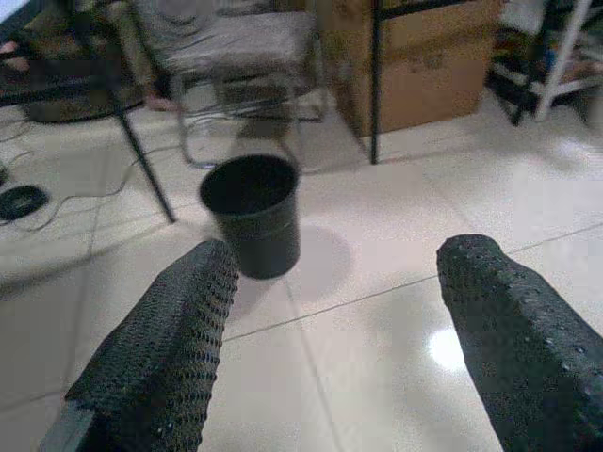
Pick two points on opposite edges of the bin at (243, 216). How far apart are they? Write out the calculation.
Real span: about 19.8 cm
Edges: (214, 218), (297, 215)
Span in the image = sqrt((297 - 214)^2 + (218 - 215)^2) = 83 px
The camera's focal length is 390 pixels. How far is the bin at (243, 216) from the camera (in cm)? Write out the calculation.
Depth = focal length * real span / span in the image = 390 * 19.8 / 83 = 93.0 cm
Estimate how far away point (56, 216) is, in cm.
130.3
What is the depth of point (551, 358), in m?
0.06
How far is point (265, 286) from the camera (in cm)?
101.2
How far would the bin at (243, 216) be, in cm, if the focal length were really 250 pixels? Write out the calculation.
Depth = focal length * real span / span in the image = 250 * 19.8 / 83 = 59.6 cm
